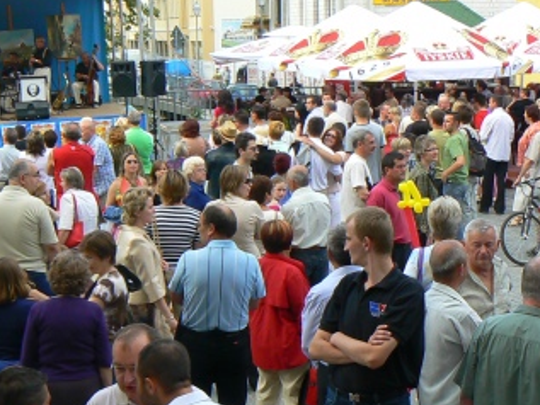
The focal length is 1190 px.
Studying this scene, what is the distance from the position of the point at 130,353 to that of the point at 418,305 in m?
1.36

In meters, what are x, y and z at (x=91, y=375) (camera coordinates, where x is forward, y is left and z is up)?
(5.80, 0.88, -0.85)

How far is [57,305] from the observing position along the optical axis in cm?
577

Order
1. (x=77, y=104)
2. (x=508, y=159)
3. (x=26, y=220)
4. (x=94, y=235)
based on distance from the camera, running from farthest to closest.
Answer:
(x=77, y=104) → (x=508, y=159) → (x=26, y=220) → (x=94, y=235)

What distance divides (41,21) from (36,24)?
14 cm

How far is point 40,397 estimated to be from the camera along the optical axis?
13.2 feet

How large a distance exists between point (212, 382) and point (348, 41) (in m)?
12.8

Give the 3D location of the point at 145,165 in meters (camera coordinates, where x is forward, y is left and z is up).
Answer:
(14.03, 1.46, 0.43)

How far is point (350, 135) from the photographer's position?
1469 centimetres

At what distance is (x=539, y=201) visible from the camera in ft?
48.2

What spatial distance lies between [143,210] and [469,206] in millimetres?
7910

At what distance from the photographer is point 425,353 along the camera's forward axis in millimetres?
5707

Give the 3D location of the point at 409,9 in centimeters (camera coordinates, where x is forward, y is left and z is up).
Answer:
(1948, -221, 307)

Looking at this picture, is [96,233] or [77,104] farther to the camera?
[77,104]

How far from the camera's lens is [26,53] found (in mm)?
26199

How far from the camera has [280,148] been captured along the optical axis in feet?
45.9

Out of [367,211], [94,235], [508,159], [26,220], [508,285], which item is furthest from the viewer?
[508,159]

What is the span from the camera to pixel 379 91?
2894 centimetres

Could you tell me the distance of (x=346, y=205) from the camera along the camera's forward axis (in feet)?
37.2

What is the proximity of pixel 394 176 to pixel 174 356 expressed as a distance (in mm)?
5856

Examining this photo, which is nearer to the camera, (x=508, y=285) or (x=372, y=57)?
(x=508, y=285)

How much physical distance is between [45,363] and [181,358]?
1973 mm

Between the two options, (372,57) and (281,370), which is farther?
(372,57)
